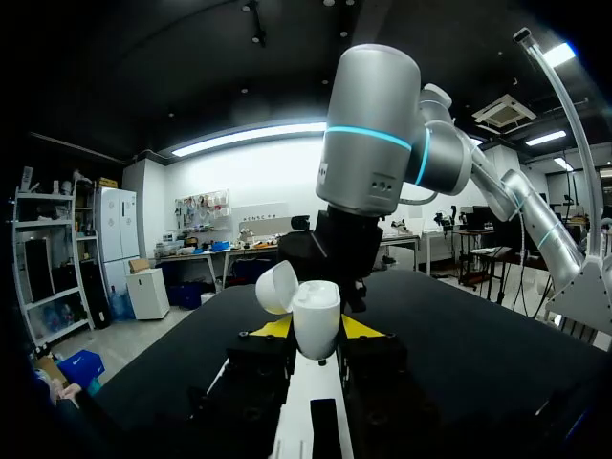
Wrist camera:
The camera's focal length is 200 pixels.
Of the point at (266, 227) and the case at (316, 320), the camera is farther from the point at (266, 227).
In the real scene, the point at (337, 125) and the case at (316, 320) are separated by 0.17 m, point to point.
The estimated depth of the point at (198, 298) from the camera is 2.33 m.
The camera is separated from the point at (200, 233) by 3.00 m.
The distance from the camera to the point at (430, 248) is 3.17 m.
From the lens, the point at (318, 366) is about 0.23 m away.
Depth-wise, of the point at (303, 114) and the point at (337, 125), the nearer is the point at (337, 125).
